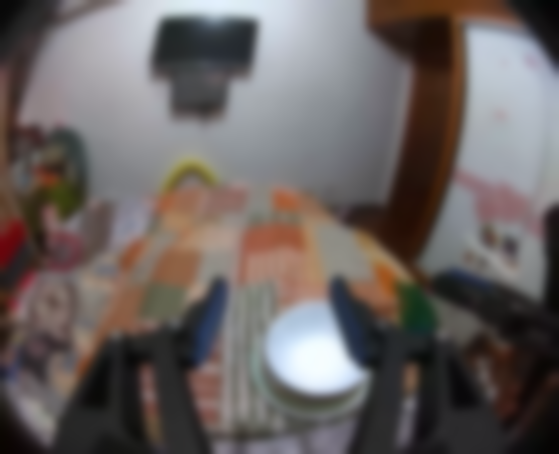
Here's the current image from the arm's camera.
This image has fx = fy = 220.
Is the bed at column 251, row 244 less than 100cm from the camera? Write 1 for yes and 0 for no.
1

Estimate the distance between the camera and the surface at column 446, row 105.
Around 131cm

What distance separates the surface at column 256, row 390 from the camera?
Around 24cm

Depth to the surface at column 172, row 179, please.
Around 145cm

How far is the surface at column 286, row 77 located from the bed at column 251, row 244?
Around 146cm

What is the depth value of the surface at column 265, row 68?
Around 129cm

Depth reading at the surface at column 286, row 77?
Around 138cm

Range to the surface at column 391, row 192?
Around 221cm

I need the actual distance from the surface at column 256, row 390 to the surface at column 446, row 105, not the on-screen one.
Around 235cm

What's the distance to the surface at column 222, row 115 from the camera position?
Around 138cm

